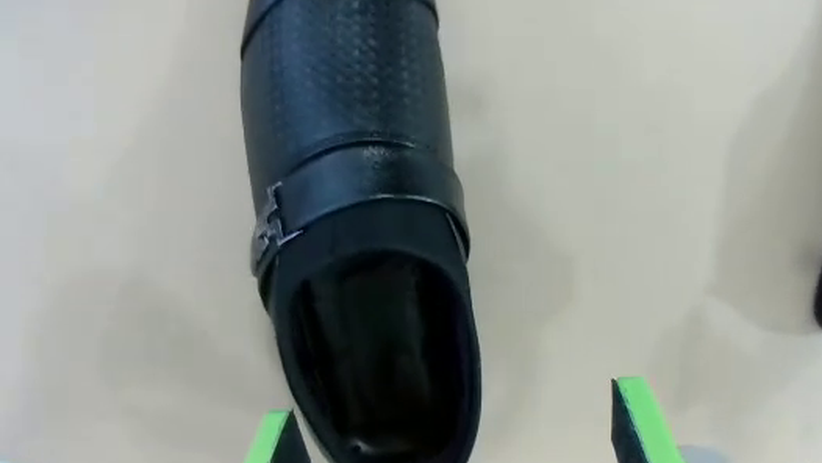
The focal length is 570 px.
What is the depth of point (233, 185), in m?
0.258
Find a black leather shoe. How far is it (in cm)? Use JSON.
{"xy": [361, 232], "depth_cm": 18.0}
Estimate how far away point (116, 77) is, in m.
0.238
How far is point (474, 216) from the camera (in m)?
0.280
